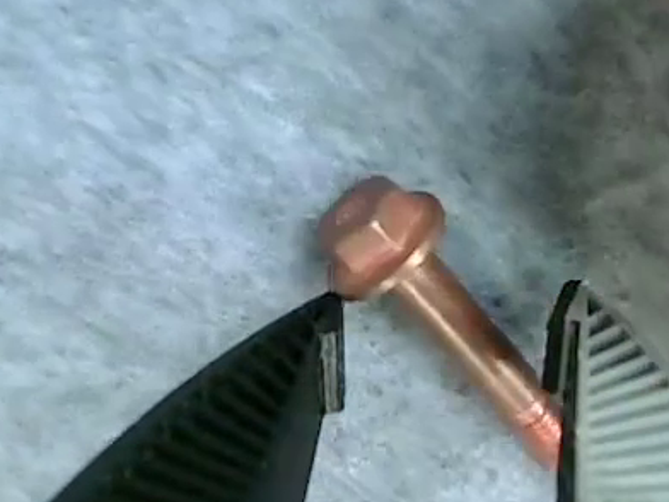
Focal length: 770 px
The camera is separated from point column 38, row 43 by 10.6 centimeters.
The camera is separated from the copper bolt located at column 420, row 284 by 11.5 centimeters.
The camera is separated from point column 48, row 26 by 10.5 centimeters.
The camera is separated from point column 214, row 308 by 12.5 centimeters.
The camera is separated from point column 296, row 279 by 12.2 centimeters.
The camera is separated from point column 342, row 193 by 11.5 centimeters.
